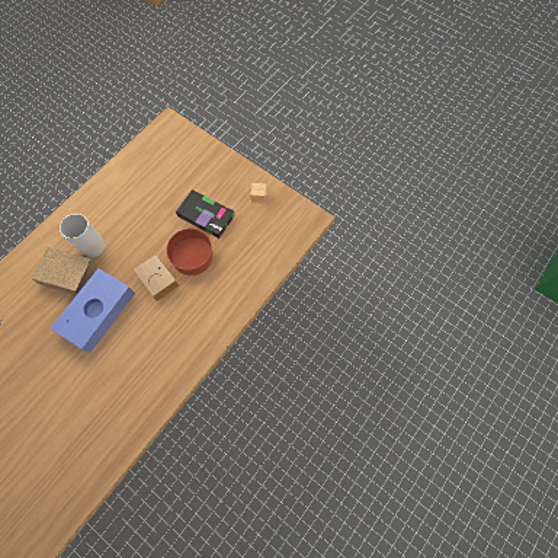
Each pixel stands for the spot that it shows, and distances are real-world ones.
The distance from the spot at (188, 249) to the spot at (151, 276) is 11.0 centimeters.
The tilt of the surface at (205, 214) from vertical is 90 deg.
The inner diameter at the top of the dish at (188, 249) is 10.0 centimeters.
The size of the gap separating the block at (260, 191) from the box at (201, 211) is 5.5 centimeters.
